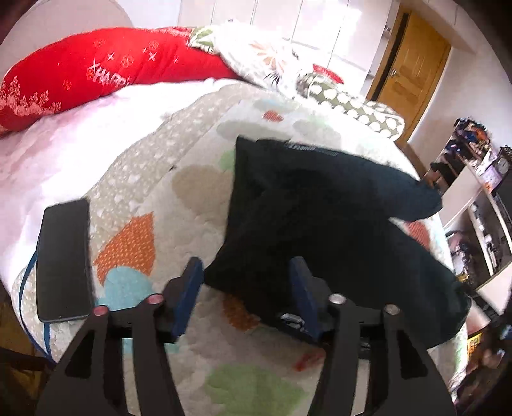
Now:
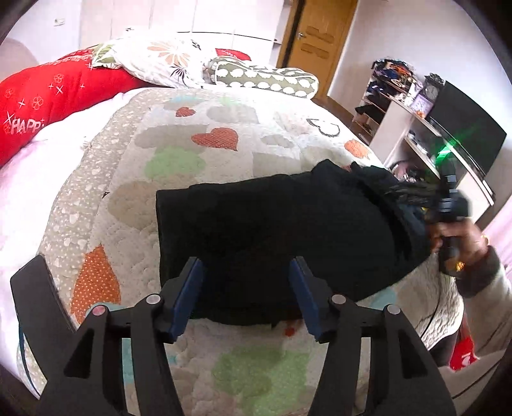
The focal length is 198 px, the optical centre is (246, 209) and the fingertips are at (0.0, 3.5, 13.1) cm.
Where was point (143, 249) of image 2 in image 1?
[193, 234]
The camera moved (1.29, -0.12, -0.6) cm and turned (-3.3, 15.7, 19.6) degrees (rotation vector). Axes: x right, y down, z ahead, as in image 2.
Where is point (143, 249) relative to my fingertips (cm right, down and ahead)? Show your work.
Same point in image 1: (193, 234)
Lens distortion: too large to triangulate
Depth by eye ≈ 19.4 cm
Right of the camera ≈ -11.3 cm
Down from the camera ≈ 4.4 cm
From the fingertips = (right, down, depth) - fingertips = (-11.3, 4.4, 19.4) - (0.0, 3.5, 13.1) = (-11.3, 0.9, 6.3) cm
Between the fingers? no
